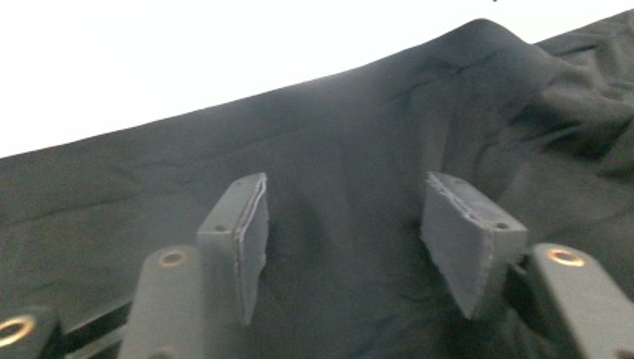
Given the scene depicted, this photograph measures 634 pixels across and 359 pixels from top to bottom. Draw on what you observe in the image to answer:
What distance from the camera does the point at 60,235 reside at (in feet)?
0.511

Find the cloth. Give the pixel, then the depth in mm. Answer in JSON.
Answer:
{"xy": [344, 135], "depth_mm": 167}

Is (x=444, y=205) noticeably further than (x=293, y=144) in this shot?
No

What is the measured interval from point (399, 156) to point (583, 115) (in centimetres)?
8.2

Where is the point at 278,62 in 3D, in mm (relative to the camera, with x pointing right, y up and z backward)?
(-19, 59, -163)

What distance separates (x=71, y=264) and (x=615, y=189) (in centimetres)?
24.6

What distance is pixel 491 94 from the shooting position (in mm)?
163

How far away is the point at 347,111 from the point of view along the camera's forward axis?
0.168 meters

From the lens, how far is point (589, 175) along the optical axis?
0.149 m

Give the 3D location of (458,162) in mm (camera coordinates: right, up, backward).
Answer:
(70, 8, -160)

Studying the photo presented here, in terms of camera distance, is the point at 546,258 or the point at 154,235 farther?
the point at 154,235

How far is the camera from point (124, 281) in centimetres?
14.1

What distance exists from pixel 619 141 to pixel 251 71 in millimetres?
173

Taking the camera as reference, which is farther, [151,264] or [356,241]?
[356,241]

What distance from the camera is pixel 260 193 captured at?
103 mm

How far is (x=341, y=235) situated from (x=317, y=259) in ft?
0.053

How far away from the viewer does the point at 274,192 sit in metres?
0.162

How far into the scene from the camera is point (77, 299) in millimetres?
137
